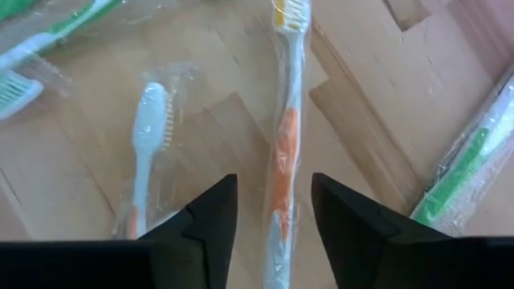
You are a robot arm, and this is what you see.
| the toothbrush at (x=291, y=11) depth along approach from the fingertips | 0.040 metres |
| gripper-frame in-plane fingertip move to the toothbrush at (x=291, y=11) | right: 0.006 metres, up: 0.071 metres |
